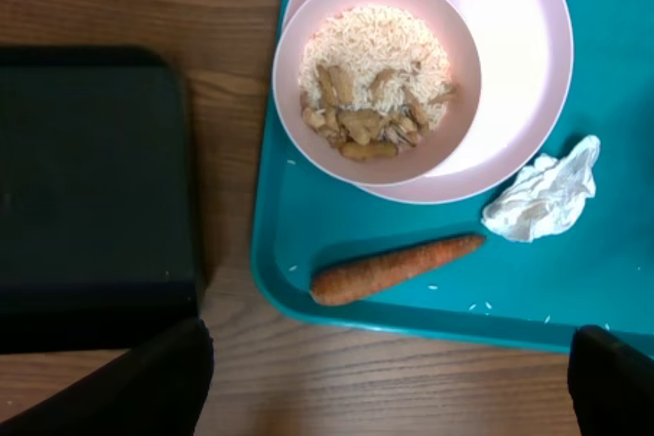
forward fingertip travel left to the carrot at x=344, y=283 - 18.4 cm
the white tissue offset from gripper (L/R) - 9.9 cm right
the white tissue ahead of fingertips along the approach axis - 20.7 cm
the carrot left/right of gripper - left
